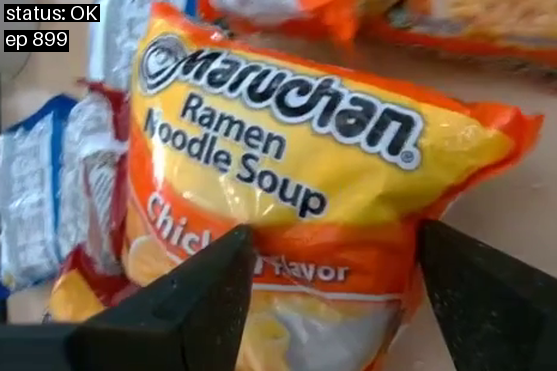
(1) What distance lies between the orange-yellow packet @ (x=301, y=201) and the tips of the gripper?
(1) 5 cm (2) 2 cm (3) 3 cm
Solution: 2
